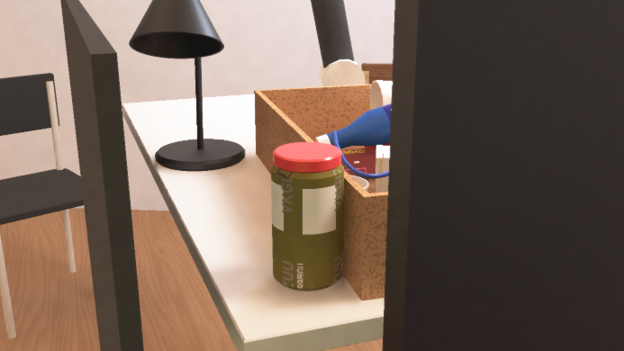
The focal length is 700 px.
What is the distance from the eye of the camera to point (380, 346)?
7.920 ft

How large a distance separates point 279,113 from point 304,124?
0.222 meters

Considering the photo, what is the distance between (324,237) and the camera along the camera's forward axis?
758 mm

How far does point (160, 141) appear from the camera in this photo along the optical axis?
1391 mm

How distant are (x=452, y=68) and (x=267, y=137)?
91.4 centimetres

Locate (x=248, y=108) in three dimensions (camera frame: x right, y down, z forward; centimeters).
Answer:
(-15.4, -16.1, 168.2)

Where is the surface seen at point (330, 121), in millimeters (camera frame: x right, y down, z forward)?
(34, -103, 1319)

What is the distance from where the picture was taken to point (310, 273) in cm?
76.6

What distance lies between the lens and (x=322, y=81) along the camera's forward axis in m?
1.392

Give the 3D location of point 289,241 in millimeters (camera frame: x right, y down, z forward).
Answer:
(-25, 72, 760)

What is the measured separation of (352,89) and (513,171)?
40.14 inches

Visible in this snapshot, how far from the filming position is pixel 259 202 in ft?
3.454

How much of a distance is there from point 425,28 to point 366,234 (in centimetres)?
48.0

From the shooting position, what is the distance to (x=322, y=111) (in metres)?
1.309

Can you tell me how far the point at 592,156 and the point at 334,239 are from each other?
1.538 ft

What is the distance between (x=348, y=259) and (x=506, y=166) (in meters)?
0.499

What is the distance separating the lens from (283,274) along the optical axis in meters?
0.779

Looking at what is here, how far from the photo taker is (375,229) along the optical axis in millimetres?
736
